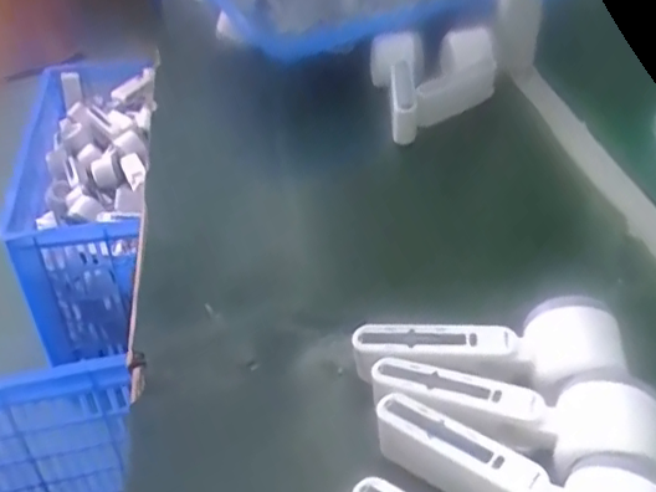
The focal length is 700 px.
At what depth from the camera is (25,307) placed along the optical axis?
1.096 m

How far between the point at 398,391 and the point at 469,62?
1.381 feet

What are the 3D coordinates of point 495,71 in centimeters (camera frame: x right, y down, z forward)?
(16.9, -17.6, 71.0)

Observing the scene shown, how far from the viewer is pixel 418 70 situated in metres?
0.722

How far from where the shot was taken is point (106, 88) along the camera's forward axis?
3.777ft

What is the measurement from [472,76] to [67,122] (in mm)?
679

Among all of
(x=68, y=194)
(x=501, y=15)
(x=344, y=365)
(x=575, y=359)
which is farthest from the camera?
(x=68, y=194)

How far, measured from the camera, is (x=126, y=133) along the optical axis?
1.154 meters

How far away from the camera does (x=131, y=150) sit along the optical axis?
3.706ft

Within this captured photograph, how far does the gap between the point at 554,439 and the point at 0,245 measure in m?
0.837

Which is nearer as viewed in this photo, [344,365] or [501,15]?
[344,365]

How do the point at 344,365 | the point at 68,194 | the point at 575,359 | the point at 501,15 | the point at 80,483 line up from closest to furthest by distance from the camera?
the point at 575,359
the point at 344,365
the point at 501,15
the point at 80,483
the point at 68,194

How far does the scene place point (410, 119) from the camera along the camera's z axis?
67.5 centimetres

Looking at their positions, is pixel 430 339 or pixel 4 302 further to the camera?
pixel 4 302

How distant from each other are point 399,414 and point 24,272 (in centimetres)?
80.0

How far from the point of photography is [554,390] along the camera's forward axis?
0.413 metres

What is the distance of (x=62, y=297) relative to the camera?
106.3 centimetres

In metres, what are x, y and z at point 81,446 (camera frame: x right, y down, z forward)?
(-0.323, 0.263, 0.919)

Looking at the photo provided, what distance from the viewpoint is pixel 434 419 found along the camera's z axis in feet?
1.290

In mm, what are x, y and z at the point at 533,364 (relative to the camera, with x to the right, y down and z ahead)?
(125, 72, 427)

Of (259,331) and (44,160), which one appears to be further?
(44,160)

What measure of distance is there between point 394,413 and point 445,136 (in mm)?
405

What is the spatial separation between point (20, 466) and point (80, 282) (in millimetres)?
280
